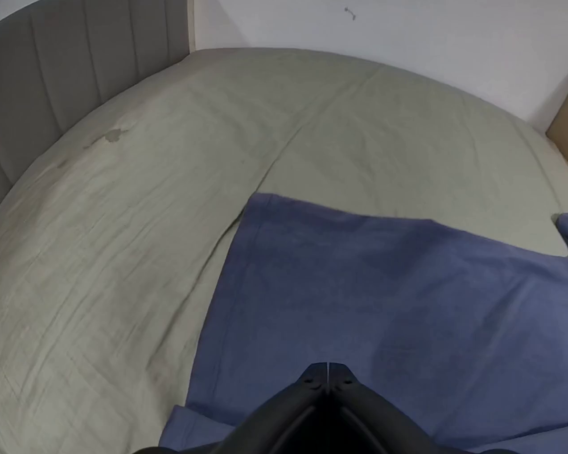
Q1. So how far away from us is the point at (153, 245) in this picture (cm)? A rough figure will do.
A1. 22 cm, roughly.

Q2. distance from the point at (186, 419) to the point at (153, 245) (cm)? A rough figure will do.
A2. approx 15 cm

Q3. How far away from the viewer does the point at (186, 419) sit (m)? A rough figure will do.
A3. Depth: 0.12 m.

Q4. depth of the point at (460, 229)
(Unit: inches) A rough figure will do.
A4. Around 9 in.

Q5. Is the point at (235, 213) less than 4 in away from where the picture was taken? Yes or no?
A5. No

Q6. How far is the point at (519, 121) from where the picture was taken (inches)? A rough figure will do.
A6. It's about 24 in away.

